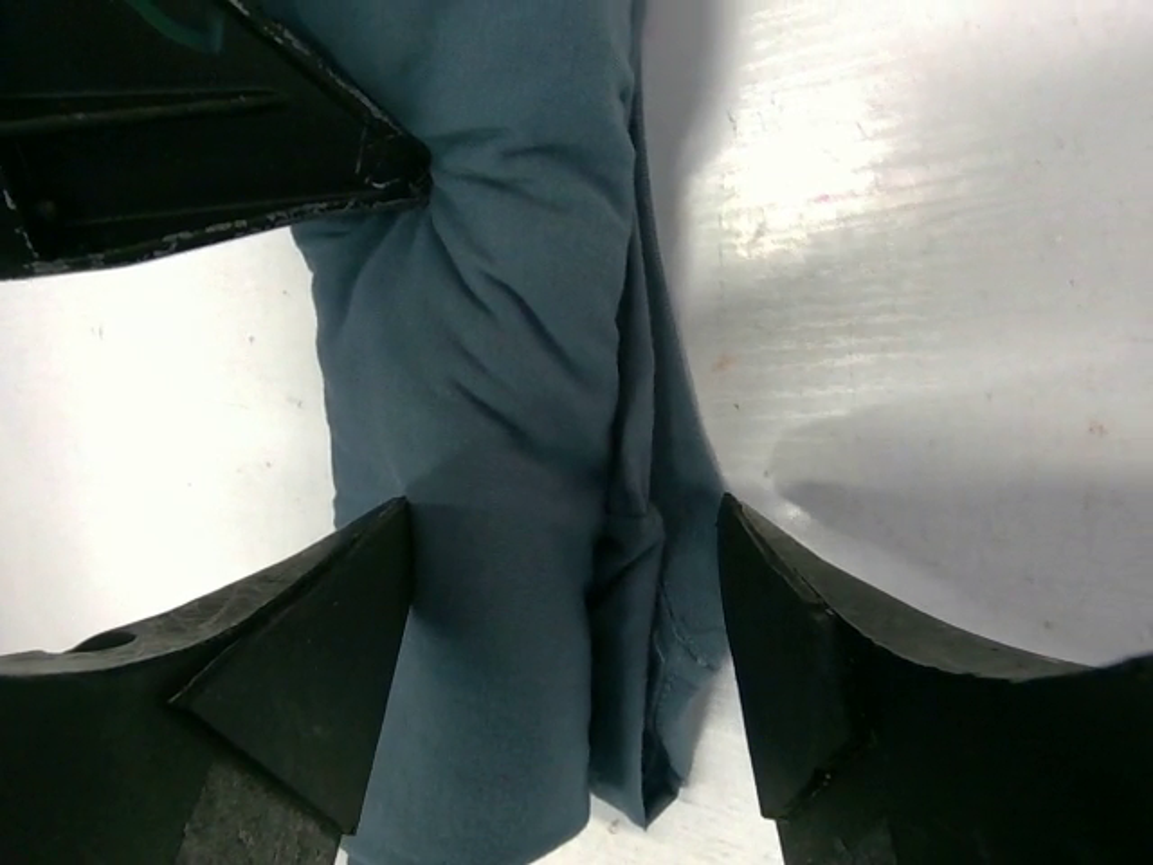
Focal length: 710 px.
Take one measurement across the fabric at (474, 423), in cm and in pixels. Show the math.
True span ~ 9.1 cm
Edges: (331, 438), (692, 402)
Span in pixels = sqrt((692 - 331)**2 + (438 - 402)**2) = 363 px
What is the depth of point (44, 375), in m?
0.37
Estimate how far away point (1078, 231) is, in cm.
12.4
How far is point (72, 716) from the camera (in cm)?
5.2
